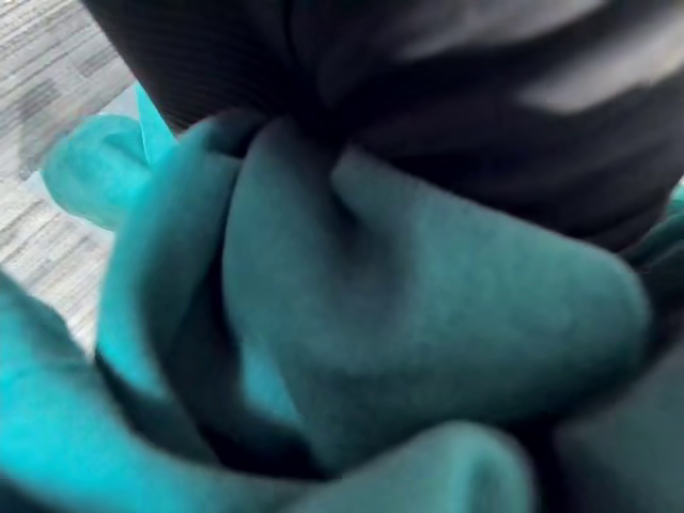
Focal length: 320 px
* **the crumpled teal cloth at (x=406, y=322) distance from the point at (x=168, y=198) (m):** 0.052
* **3D dist the point at (x=607, y=483) to the point at (x=555, y=179) (m):** 0.051
* **depth to the crumpled teal cloth at (x=406, y=322) (m):** 0.057
* **the point at (x=532, y=262) to the point at (x=129, y=305) dist (m):** 0.073
* **dist the point at (x=52, y=324) to the point at (x=422, y=64) (m):** 0.084
* **distance camera to the point at (x=129, y=305) (m):** 0.061
* **depth of the point at (x=532, y=262) (m):** 0.055
